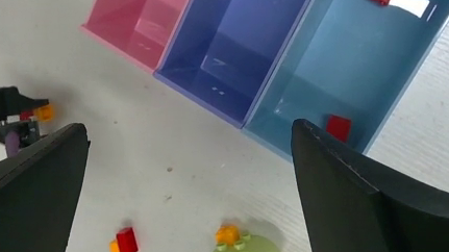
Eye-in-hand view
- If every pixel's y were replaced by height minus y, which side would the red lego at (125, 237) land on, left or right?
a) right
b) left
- b)
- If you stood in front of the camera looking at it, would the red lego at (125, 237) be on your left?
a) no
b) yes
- a)
